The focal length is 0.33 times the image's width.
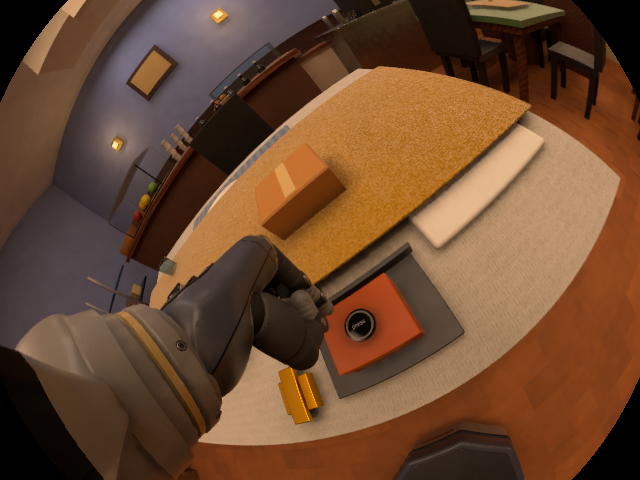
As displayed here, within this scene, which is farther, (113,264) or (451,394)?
(113,264)

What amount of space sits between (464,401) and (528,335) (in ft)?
1.271

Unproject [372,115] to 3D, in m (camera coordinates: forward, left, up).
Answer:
(0.419, -0.122, 0.290)

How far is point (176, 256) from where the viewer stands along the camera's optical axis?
80.5 cm

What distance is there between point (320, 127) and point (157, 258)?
2552mm

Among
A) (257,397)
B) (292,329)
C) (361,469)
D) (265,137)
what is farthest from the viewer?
(265,137)

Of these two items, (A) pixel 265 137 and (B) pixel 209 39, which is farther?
(B) pixel 209 39

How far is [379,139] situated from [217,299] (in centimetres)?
39.9

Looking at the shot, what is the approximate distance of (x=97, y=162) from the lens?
6.337 feet

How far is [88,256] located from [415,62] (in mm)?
5463

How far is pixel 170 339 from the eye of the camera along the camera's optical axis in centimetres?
4.9

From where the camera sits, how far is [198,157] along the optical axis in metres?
1.523

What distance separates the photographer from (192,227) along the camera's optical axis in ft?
3.001

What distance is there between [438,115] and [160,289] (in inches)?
47.92

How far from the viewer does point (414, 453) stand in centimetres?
42.0

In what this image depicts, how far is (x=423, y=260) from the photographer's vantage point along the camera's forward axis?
0.841 feet

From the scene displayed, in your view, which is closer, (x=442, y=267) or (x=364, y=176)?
(x=442, y=267)

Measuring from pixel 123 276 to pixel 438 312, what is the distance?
14.327 ft

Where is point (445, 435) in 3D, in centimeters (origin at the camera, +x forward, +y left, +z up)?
(43.4, -47.0, -73.1)

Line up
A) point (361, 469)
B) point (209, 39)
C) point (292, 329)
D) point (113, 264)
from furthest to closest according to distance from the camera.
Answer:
point (113, 264) > point (209, 39) > point (361, 469) > point (292, 329)

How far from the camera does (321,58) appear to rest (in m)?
1.511

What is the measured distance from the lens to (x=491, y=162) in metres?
0.229

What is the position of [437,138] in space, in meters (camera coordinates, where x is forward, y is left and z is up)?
(0.288, -0.199, 0.172)
